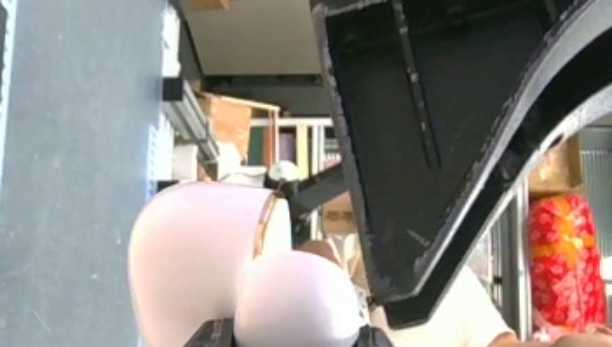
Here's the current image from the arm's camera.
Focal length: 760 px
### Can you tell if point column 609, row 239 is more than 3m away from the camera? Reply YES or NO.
YES

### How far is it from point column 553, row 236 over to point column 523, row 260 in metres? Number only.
0.20

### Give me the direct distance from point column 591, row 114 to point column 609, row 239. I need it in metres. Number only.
4.40

